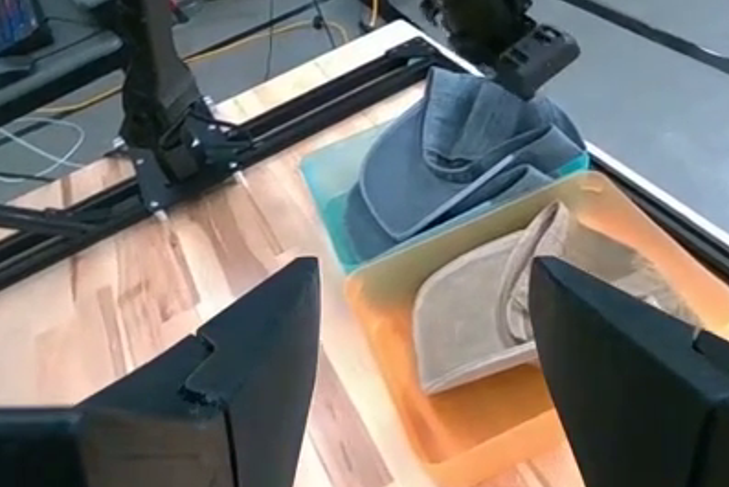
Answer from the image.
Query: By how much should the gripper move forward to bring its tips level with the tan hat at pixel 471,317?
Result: 34.6 cm
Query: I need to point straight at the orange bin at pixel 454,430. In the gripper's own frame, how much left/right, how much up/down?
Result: 4.9 cm right; 29.3 cm down
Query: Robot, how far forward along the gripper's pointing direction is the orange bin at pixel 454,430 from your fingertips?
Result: 26.9 cm
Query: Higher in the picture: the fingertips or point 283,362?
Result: The fingertips
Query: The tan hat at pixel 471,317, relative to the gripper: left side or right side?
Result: Right
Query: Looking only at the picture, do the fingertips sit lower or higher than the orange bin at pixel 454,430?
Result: Higher
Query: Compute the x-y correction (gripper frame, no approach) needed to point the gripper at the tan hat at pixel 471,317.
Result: 6.9 cm right; 24.0 cm down
